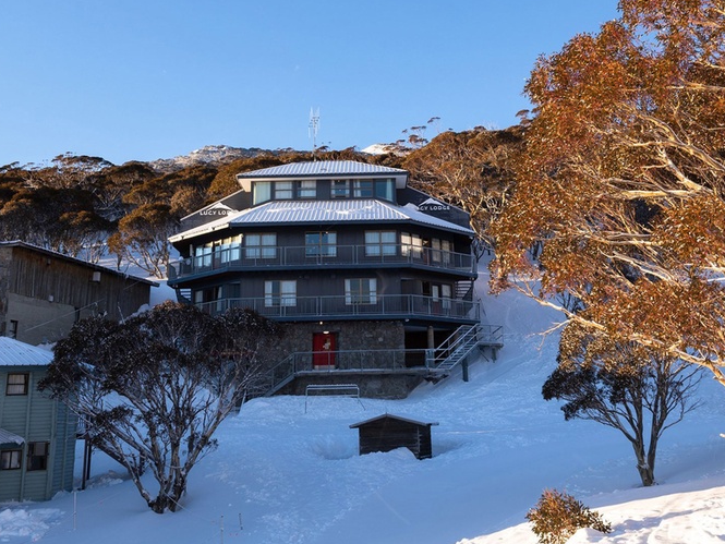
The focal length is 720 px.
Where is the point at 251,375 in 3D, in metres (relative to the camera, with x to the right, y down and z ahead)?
(-3.70, 3.44, 23.79)

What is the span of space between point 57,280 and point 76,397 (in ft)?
61.5

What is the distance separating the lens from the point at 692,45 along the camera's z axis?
13504mm

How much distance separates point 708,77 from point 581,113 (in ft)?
9.00

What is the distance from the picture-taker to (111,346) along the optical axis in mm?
19897

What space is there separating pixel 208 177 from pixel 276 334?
157 ft

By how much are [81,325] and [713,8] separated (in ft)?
57.2

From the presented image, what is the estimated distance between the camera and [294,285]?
37228mm

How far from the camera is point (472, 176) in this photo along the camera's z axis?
2233 inches

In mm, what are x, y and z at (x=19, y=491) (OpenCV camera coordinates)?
(-10908, 6968, 22310)

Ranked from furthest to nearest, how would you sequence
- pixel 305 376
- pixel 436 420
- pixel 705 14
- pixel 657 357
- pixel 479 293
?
pixel 479 293 → pixel 305 376 → pixel 436 420 → pixel 657 357 → pixel 705 14

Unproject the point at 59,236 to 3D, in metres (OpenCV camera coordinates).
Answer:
(-24.50, -2.91, 57.02)

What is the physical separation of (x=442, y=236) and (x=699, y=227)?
29473 mm

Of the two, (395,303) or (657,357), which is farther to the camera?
(395,303)

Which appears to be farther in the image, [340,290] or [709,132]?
[340,290]

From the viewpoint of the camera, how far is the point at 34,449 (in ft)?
75.7

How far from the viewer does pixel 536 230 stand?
47.3 feet

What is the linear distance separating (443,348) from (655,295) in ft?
87.1

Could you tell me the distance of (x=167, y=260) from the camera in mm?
53422

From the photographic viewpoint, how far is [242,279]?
37.1 m

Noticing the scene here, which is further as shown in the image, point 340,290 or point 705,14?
point 340,290

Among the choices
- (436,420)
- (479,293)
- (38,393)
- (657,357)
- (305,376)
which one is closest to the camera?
(657,357)

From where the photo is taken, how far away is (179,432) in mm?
19823
